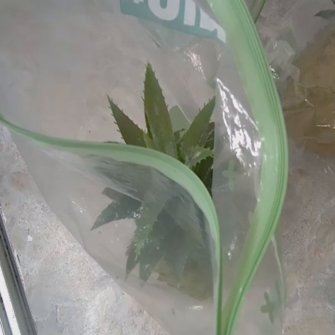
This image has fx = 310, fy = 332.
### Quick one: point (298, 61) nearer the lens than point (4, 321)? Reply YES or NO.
YES

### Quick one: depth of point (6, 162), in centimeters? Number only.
48.5

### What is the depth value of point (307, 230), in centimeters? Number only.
36.6

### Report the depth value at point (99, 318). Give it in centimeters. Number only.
38.6

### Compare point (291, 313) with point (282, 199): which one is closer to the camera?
point (282, 199)

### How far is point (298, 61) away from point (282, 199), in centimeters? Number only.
30.3

